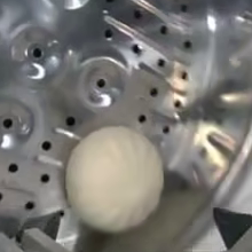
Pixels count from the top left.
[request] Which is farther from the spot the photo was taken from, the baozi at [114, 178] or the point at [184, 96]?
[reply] The point at [184, 96]
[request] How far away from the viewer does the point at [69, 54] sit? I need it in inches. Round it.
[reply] 10 in
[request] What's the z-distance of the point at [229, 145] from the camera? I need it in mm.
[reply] 273 mm
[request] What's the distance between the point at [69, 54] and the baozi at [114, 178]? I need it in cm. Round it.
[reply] 9 cm
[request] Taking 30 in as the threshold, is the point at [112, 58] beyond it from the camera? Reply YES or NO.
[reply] NO
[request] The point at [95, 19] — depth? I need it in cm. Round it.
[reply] 27 cm
